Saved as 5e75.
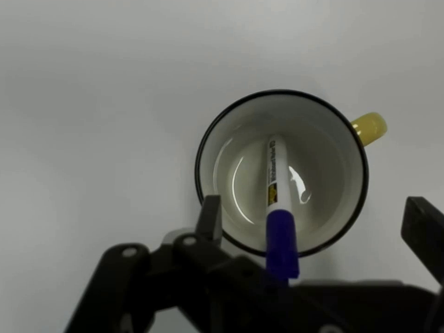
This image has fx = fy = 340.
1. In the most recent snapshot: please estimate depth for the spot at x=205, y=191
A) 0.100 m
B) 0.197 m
B
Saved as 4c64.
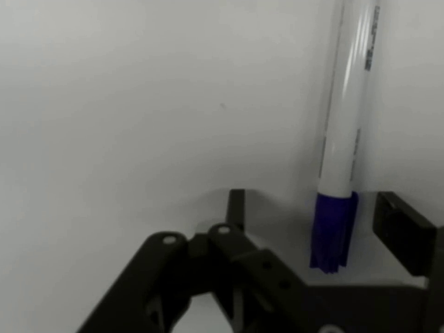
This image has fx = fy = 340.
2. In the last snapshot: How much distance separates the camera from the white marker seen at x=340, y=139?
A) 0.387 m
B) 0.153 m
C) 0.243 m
B
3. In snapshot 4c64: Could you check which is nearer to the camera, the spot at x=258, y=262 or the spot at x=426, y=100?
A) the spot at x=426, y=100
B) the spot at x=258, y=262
B
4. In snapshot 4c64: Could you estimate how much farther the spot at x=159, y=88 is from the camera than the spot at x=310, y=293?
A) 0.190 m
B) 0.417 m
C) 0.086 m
C
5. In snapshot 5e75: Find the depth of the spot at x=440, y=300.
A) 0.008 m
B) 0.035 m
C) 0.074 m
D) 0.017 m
C
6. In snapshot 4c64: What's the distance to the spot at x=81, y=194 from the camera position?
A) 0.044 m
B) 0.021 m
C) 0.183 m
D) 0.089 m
C
